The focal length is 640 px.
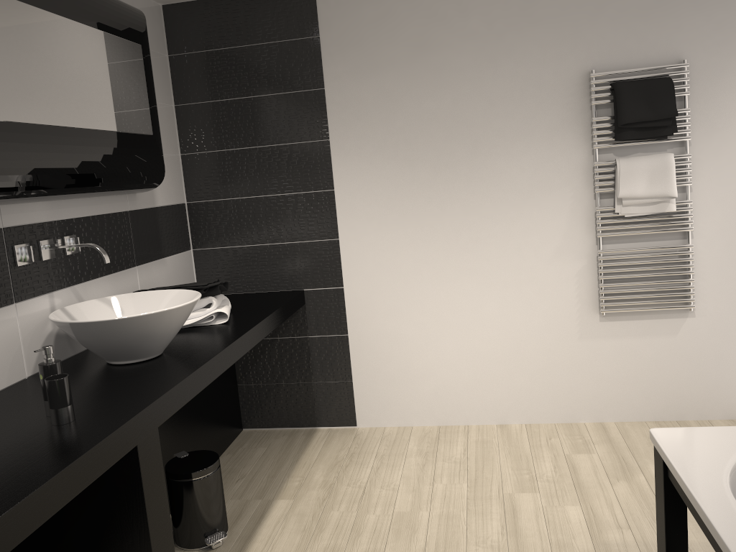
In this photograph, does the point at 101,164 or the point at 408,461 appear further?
the point at 408,461

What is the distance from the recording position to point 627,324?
344 centimetres

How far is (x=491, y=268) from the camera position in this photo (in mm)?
3513

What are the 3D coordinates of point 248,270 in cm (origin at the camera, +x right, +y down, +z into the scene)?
(-70, 9, 374)

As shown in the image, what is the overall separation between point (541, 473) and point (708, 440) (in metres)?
1.39

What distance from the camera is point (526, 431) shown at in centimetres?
350

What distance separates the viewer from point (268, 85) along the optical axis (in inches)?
140

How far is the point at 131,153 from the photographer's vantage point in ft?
8.87

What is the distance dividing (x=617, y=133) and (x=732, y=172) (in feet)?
2.05

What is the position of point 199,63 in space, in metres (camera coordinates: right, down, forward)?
(-0.96, -1.09, 3.61)

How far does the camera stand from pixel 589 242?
11.2ft

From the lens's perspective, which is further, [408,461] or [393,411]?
[393,411]

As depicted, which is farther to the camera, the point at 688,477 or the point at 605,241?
the point at 605,241

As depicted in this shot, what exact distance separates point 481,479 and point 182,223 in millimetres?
2141

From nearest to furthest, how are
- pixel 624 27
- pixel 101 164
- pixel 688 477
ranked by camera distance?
pixel 688 477 < pixel 101 164 < pixel 624 27

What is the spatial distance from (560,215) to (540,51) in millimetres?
863

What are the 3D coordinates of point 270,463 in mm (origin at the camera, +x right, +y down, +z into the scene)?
(-518, 1111, 3387)

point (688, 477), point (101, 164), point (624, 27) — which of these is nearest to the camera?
point (688, 477)

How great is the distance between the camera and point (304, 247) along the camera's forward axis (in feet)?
12.0

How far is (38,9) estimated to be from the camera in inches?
84.7

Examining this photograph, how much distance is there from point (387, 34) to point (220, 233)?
147 centimetres

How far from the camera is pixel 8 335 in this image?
227 centimetres

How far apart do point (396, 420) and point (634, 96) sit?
85.6 inches
